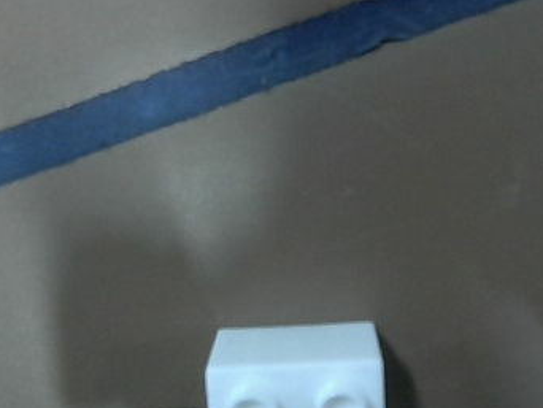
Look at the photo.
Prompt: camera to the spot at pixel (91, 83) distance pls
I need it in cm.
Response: 14.9 centimeters

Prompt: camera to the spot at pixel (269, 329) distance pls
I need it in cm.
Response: 15.6 centimeters

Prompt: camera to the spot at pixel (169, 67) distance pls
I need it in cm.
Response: 14.7 centimeters

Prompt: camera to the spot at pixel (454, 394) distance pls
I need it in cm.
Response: 15.7 centimeters

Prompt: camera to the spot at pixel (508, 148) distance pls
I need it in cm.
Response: 14.6 centimeters

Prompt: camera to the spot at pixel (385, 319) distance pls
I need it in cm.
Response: 15.5 centimeters

